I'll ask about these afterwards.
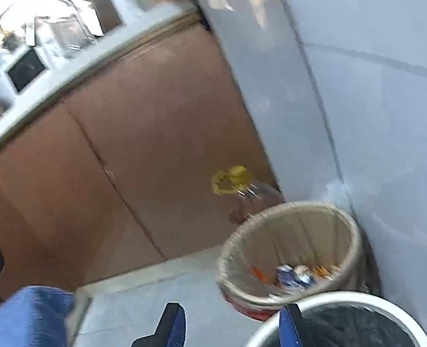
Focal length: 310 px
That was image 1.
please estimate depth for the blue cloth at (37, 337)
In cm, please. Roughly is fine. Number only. 33
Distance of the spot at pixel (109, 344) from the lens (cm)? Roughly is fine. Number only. 89
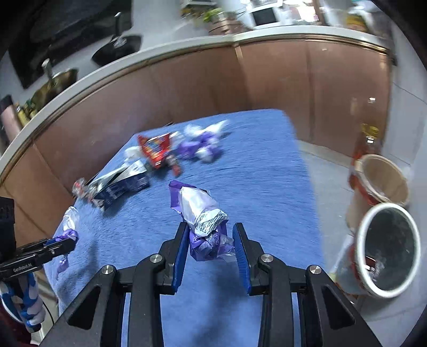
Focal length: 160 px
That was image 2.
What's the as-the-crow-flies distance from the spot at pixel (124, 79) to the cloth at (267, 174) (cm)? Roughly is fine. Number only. 64
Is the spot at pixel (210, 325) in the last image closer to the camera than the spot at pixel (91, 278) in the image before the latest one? yes
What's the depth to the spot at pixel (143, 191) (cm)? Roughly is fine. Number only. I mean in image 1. 91
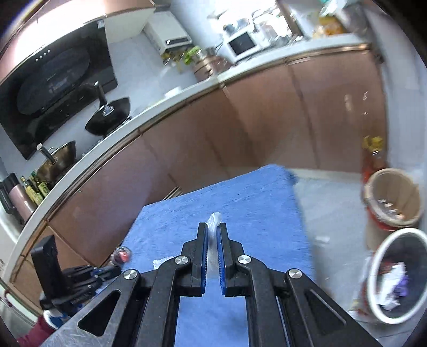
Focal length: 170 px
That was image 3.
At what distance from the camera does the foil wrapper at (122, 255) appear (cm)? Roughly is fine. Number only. 21
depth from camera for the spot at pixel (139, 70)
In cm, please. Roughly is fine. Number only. 110
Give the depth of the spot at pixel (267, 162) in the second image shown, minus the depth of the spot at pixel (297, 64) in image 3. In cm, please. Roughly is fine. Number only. -29
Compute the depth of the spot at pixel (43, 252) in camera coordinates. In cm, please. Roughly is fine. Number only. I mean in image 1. 104
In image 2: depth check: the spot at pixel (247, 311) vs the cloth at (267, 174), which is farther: cloth at (267, 174)
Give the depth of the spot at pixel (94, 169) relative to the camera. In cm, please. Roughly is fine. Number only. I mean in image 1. 89
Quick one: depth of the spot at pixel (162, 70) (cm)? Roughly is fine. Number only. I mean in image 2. 58
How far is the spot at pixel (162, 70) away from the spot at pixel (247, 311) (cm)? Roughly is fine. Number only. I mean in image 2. 82
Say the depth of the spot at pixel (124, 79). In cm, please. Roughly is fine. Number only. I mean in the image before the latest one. 49
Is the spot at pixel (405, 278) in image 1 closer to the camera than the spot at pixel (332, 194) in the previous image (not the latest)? yes
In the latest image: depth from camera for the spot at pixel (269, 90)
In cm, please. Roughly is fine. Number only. 77
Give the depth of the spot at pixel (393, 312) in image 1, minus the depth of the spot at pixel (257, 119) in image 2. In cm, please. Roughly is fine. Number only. -11
